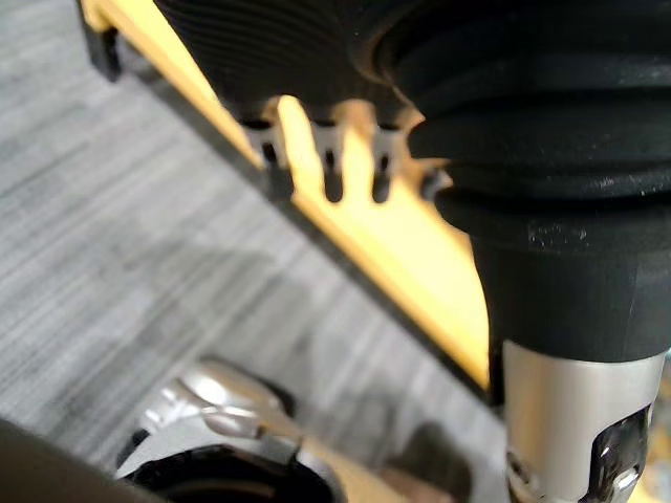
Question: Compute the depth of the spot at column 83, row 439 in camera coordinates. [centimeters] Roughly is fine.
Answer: Looks like 41 cm.

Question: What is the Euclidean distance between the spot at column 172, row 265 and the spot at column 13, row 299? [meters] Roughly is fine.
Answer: About 0.19 m.

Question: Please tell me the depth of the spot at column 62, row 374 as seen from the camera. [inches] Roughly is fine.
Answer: It's 16 in away.

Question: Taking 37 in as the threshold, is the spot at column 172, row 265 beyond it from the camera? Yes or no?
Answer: no

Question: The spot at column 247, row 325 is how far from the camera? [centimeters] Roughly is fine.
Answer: That's 53 cm.

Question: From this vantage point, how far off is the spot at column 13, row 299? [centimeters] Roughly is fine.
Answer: Approximately 41 cm.

